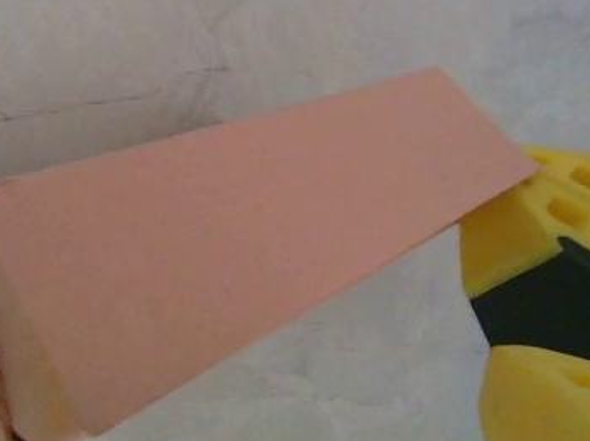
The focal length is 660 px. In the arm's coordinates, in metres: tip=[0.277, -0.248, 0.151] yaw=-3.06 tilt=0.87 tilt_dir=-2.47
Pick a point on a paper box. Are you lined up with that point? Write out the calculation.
Paper box: at (206, 249)
Spot straight below the gripper: (166, 363)
Offset right in the image ~ 0.014 m
Offset up in the image ~ 0.014 m
Image right, in the arm's axes = (cos(yaw), sin(yaw)) = (cos(-3.06), sin(-3.06)) = (-0.997, -0.082)
Image up, in the arm's axes = (-sin(yaw), cos(yaw)) = (0.082, -0.997)
Move = offset right * image right + offset up * image up = 0.014 * (-0.997, -0.082) + 0.014 * (0.082, -0.997) = (-0.013, -0.015) m
New position = tip + move = (0.277, -0.248) + (-0.013, -0.015) = (0.264, -0.263) m
Length of the move = sqrt((-0.013)**2 + (-0.015)**2) = 0.01985 m
Lined up (within 0.02 m)? 0.01985 < 0.02, so yes
